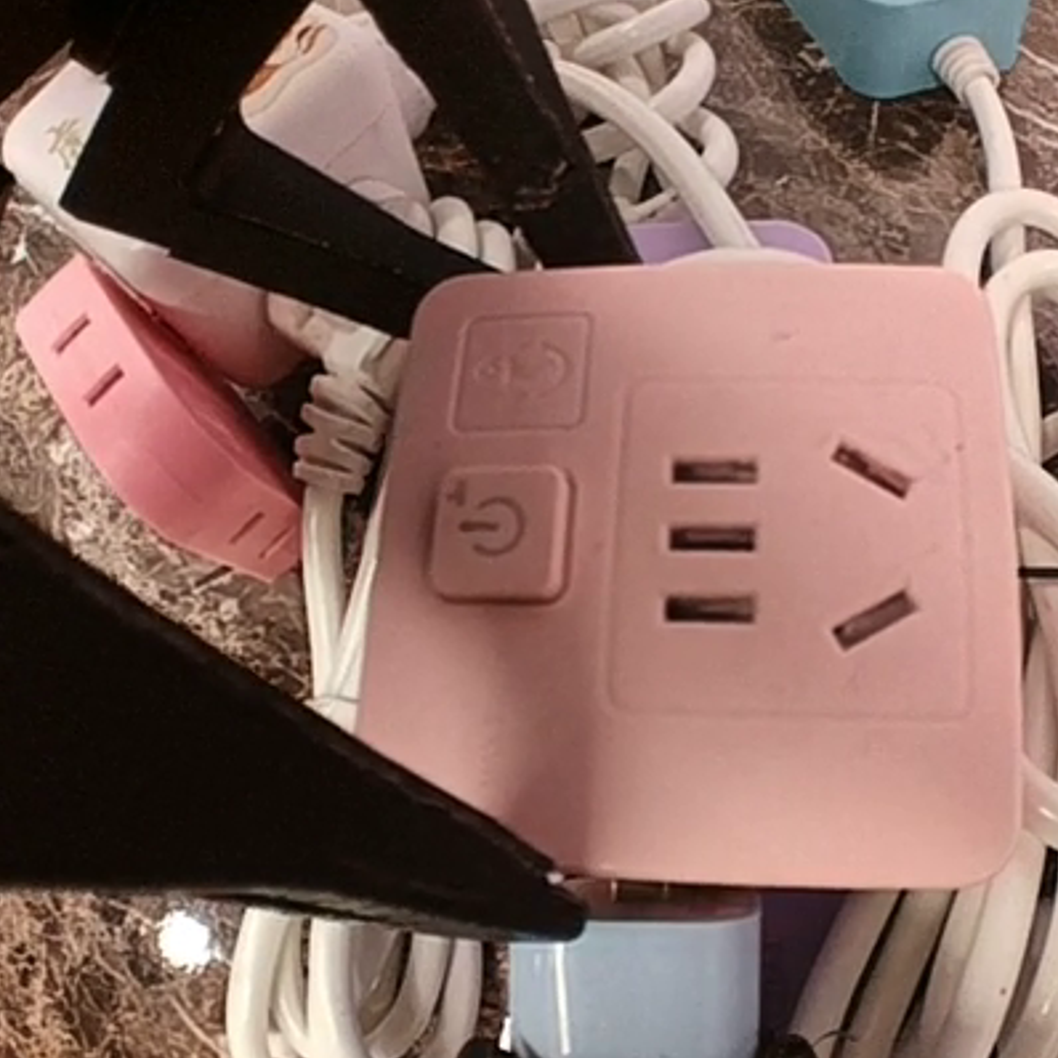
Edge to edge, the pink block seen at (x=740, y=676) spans 56 mm.
